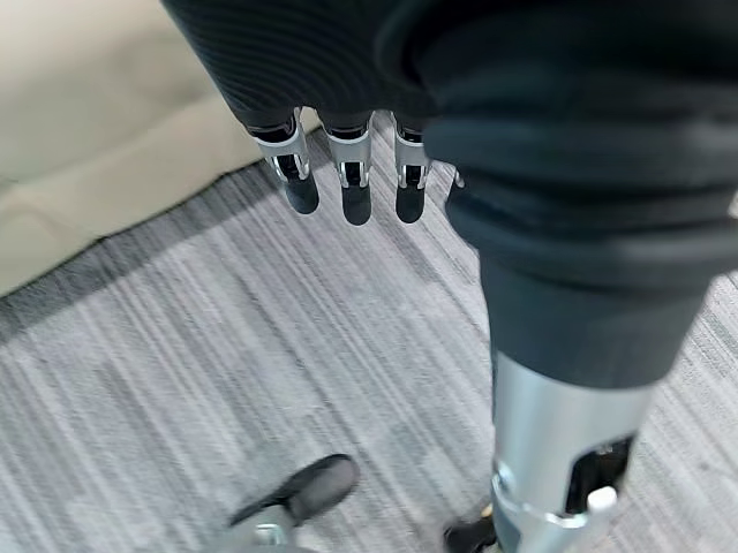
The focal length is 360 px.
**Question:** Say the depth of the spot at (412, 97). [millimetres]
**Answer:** 76 millimetres

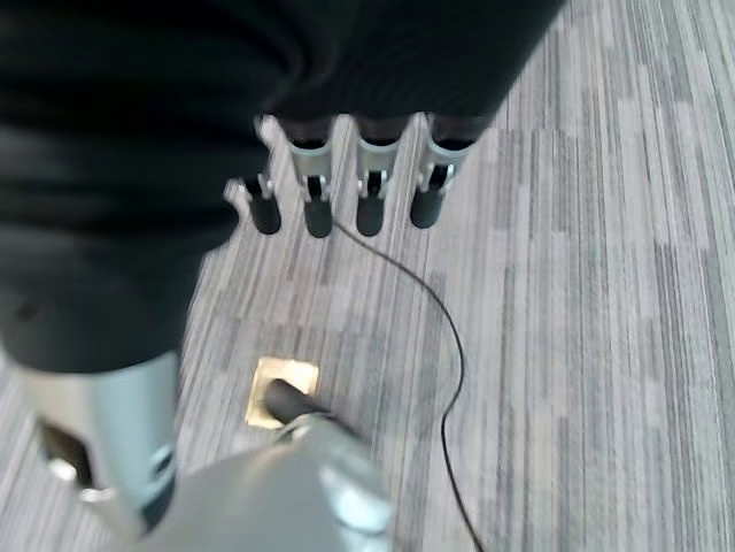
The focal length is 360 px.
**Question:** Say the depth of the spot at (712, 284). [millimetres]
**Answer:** 616 millimetres

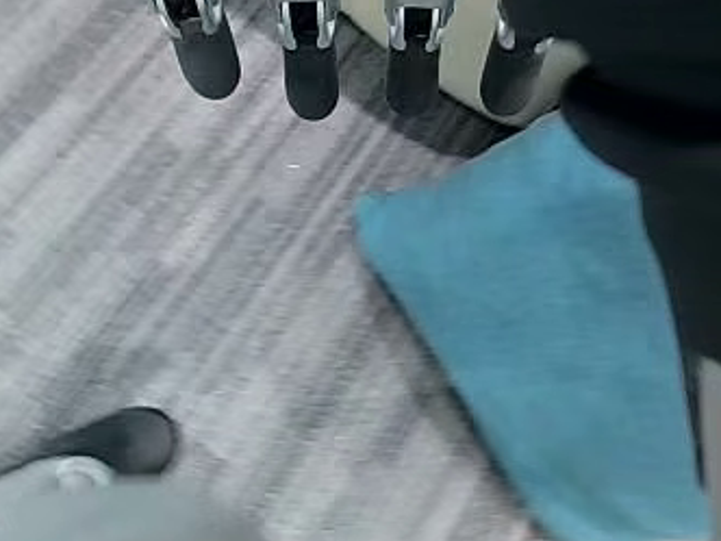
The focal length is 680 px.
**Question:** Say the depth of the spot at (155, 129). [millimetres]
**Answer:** 588 millimetres

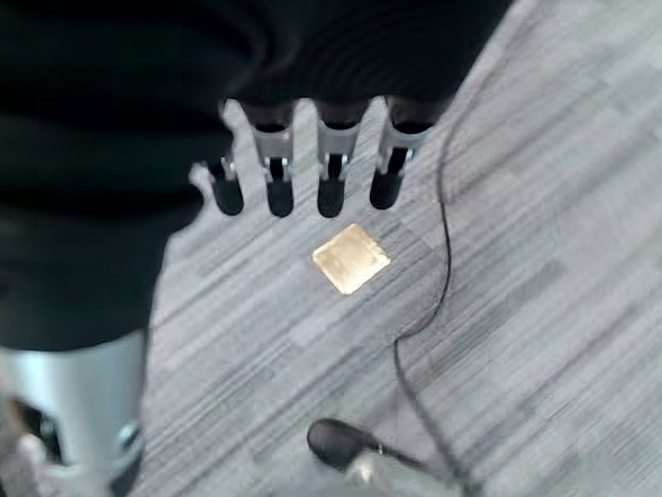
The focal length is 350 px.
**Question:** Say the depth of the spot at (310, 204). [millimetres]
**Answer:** 687 millimetres

